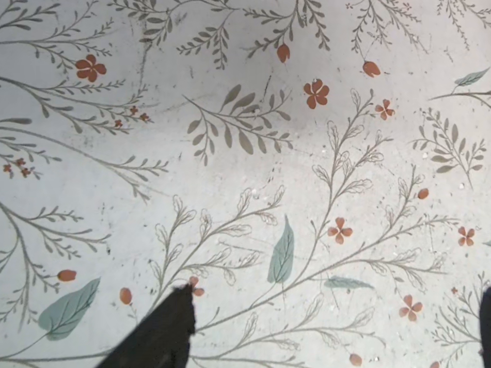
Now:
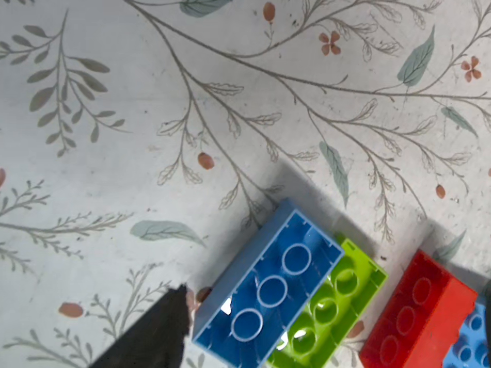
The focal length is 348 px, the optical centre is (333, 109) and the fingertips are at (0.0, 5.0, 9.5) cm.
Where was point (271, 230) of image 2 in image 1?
out of view
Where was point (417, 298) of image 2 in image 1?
out of view
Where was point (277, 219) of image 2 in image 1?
out of view
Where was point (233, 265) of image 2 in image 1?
out of view
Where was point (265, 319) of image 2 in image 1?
out of view
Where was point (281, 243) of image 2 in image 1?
out of view
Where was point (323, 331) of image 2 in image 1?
out of view
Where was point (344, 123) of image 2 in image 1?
[232, 351]
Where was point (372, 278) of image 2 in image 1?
out of view
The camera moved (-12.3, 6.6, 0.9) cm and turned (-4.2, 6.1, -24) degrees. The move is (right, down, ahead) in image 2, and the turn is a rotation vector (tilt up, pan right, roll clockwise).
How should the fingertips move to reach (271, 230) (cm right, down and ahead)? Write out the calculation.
Match in image 1: out of view, so can't triangulate
Depth by eye ~ 15.2 cm
Right of the camera ~ -2.7 cm
Down from the camera ~ 5.0 cm
From the fingertips = (right, down, depth) - fingertips = (-2.7, 5.0, 15.2) - (0.0, 5.0, 9.5) = (-2.7, 0.0, 5.7) cm
Between the fingers? no
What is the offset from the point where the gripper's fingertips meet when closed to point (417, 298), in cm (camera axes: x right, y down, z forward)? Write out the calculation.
Match in image 1: out of view, so can't triangulate
Depth by eye ~ 18.0 cm
Right of the camera ~ 4.4 cm
Down from the camera ~ 9.2 cm
From the fingertips = (right, down, depth) - fingertips = (4.4, 9.2, 18.0) - (0.0, 5.0, 9.5) = (4.4, 4.2, 8.5) cm
Between the fingers? no
